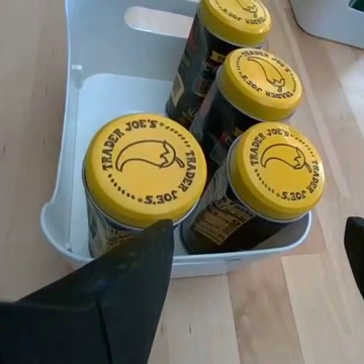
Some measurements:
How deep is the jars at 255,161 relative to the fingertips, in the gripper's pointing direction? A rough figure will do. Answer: 2 inches
